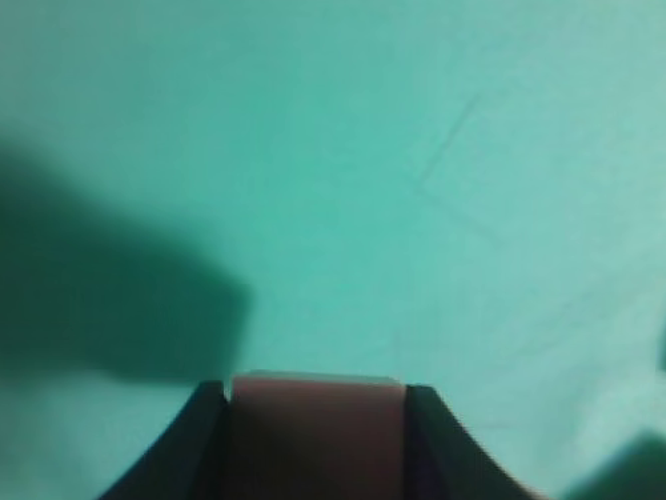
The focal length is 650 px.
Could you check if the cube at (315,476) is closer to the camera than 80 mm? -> no
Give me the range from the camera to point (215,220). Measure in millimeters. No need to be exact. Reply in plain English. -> Its depth is about 180 mm.
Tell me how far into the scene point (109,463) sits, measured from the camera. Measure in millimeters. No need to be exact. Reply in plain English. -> Roughly 183 mm.
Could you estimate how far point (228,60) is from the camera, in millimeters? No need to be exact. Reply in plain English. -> 180 mm or so.
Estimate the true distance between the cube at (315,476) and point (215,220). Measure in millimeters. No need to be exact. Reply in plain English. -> Looks like 91 mm.
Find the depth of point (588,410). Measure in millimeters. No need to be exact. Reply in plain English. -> 178 mm, roughly.
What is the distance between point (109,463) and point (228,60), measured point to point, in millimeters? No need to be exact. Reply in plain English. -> About 117 mm, straight-line.
